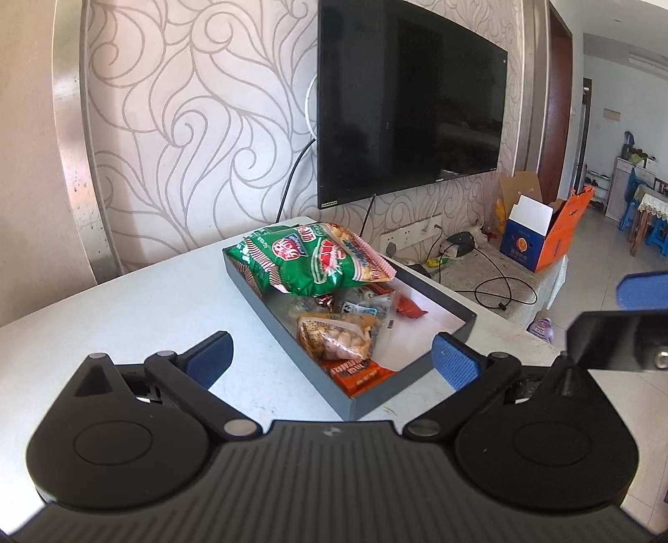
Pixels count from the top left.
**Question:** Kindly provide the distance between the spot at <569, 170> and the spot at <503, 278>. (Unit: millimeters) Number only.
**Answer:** 2804

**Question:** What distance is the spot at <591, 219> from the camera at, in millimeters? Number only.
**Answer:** 3089

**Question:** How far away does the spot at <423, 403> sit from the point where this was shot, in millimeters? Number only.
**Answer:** 255

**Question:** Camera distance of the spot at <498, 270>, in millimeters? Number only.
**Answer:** 1133

